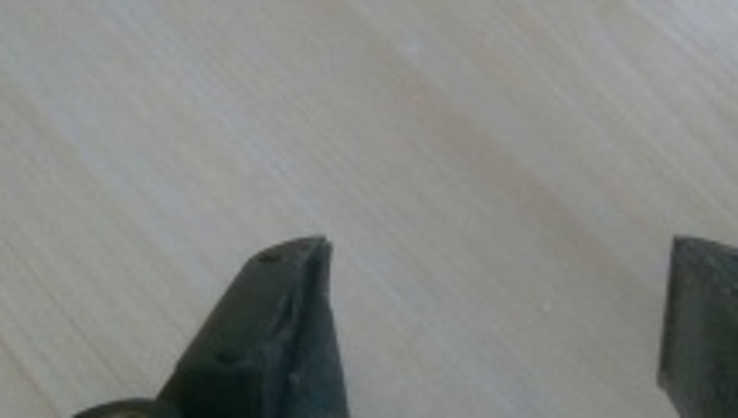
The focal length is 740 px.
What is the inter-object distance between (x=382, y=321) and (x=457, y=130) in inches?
2.17

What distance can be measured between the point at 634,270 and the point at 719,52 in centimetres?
7.9

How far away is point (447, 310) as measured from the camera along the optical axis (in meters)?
0.171

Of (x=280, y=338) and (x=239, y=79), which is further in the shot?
(x=239, y=79)

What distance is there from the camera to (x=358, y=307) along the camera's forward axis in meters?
0.169

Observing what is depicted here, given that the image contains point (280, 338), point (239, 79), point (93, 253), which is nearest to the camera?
point (280, 338)

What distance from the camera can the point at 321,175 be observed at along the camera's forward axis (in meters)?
0.182

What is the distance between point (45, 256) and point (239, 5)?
0.081 m

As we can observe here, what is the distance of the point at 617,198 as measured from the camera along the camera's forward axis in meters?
0.189

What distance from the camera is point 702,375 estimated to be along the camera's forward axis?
0.295 ft

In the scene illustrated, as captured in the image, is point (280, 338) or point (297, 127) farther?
point (297, 127)

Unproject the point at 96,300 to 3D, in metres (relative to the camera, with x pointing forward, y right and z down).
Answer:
(0.163, -0.058, 0.020)

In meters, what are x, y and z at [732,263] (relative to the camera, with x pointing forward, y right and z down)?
(0.089, 0.046, 0.007)

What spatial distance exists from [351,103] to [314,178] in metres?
0.023

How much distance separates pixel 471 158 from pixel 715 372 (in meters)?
0.109

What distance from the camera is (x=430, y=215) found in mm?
180

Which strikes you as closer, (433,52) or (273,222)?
(273,222)

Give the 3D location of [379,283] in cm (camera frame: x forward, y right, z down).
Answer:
(17.2, 0.3, 1.7)

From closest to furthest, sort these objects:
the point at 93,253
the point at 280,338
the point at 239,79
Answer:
the point at 280,338
the point at 93,253
the point at 239,79

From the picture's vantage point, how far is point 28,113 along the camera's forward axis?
0.180 meters

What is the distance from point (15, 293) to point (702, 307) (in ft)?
0.450

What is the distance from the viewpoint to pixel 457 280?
17.4 cm

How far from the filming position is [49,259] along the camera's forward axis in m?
0.166
